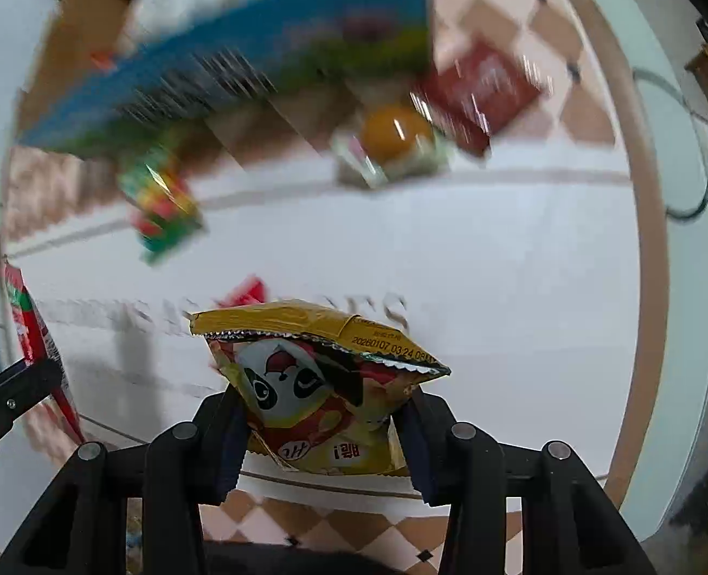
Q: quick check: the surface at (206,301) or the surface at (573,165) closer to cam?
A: surface at (573,165)
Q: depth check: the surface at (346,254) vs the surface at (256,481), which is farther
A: surface at (256,481)
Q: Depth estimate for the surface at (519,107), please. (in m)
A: 0.191
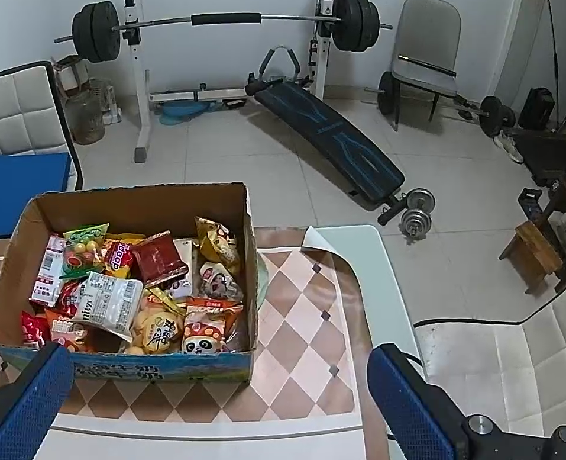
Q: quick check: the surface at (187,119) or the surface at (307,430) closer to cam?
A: surface at (307,430)
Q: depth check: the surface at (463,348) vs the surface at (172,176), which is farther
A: surface at (172,176)
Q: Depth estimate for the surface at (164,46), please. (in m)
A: 1.839
